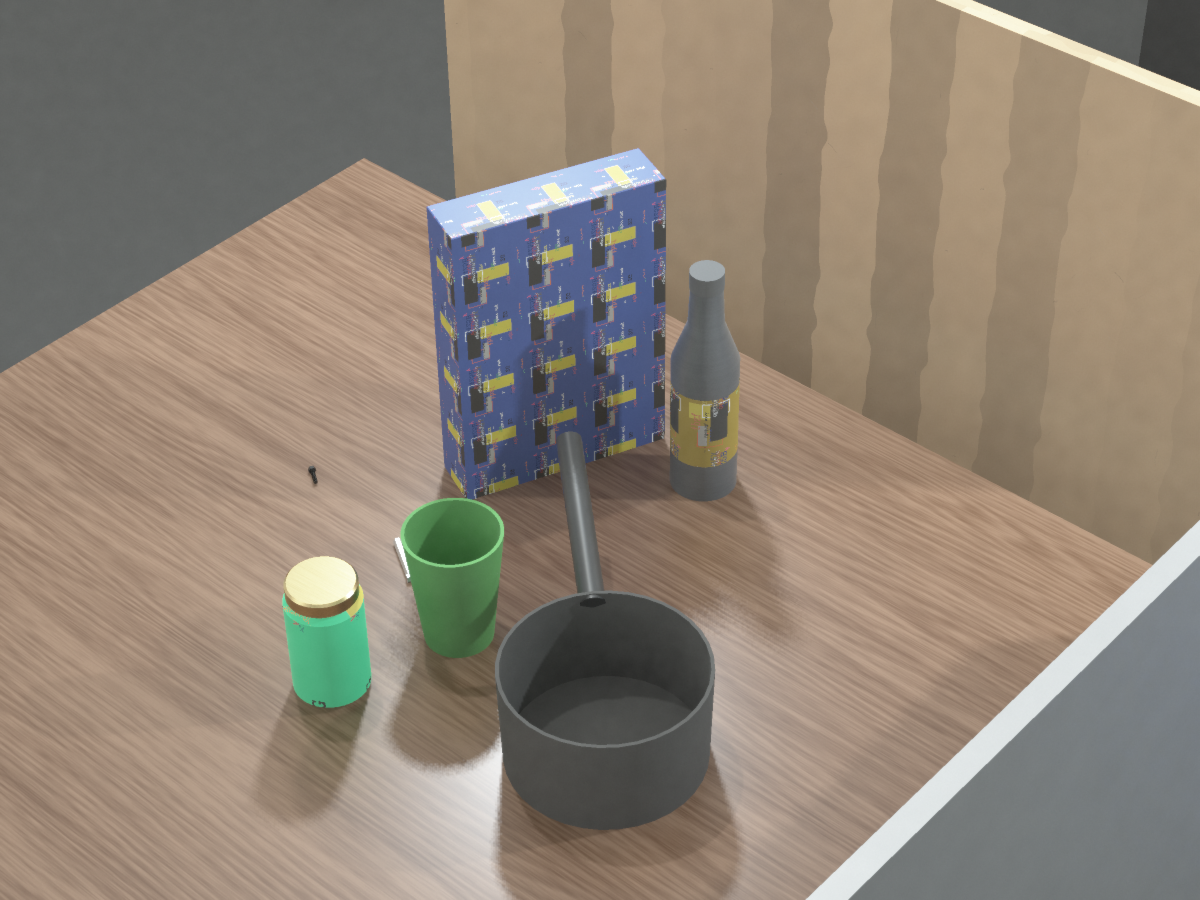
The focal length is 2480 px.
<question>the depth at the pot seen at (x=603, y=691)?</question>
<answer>2.02 meters</answer>
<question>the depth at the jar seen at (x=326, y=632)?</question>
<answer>1.95 meters</answer>
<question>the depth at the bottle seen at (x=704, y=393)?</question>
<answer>2.12 meters</answer>
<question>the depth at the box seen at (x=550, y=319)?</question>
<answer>2.12 meters</answer>
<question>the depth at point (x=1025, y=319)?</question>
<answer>2.29 meters</answer>
